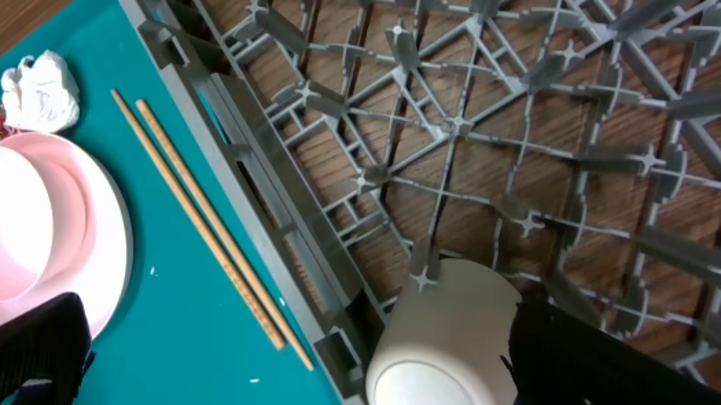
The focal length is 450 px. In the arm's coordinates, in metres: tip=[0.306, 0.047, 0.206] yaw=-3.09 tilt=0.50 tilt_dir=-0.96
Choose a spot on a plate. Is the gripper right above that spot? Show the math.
Plate: pixel (95, 276)
Where the gripper would land: (386, 208)
Gap right in the image: about -0.236 m
Gap up in the image: about -0.067 m
Image right, in the arm's axes = (cos(yaw), sin(yaw)) = (cos(-3.09), sin(-3.09)) = (-0.999, -0.052)
Image up, in the arm's axes = (-sin(yaw), cos(yaw)) = (0.052, -0.999)
Move = gap right * image right + gap up * image up = -0.236 * (-0.999, -0.052) + (-0.067) * (0.052, -0.999) = (0.232, 0.079) m
New position = tip + move = (0.306, 0.047) + (0.232, 0.079) = (0.538, 0.126) m
Length of the move = sqrt(0.232^2 + 0.079^2) = 0.245 m
Lined up (within 0.02 m)? 0.245 >= 0.02, so no
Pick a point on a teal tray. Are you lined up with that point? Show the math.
Teal tray: pixel (183, 349)
Where the gripper would land: (386, 208)
Gap right in the image: about -0.157 m
Gap up in the image: about -0.119 m
Image right, in the arm's axes = (cos(yaw), sin(yaw)) = (cos(-3.09), sin(-3.09)) = (-0.999, -0.052)
Image up, in the arm's axes = (-sin(yaw), cos(yaw)) = (0.052, -0.999)
Move = gap right * image right + gap up * image up = -0.157 * (-0.999, -0.052) + (-0.119) * (0.052, -0.999) = (0.151, 0.127) m
New position = tip + move = (0.306, 0.047) + (0.151, 0.127) = (0.457, 0.174) m
Length of the move = sqrt(0.151^2 + 0.127^2) = 0.197 m
Lined up (within 0.02 m)? 0.197 >= 0.02, so no
